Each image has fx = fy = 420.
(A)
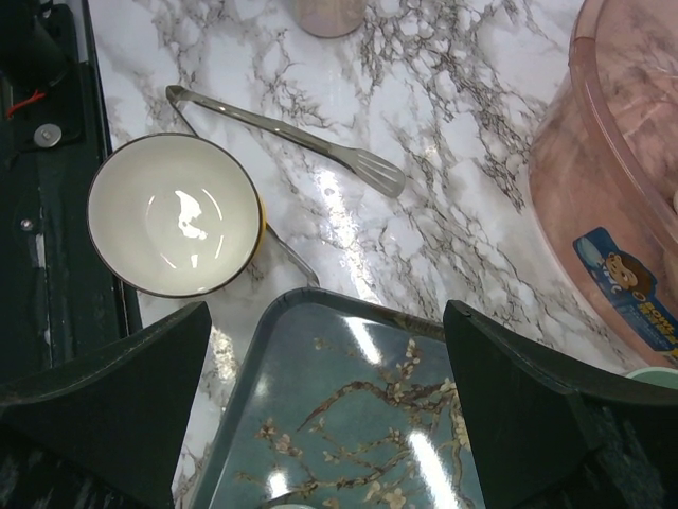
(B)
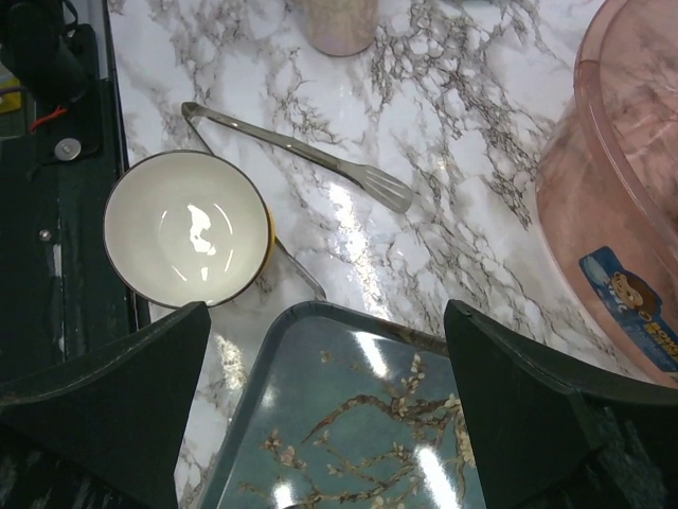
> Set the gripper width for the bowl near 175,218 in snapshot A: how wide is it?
11.3 cm
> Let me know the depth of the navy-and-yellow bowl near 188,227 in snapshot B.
30.5 cm
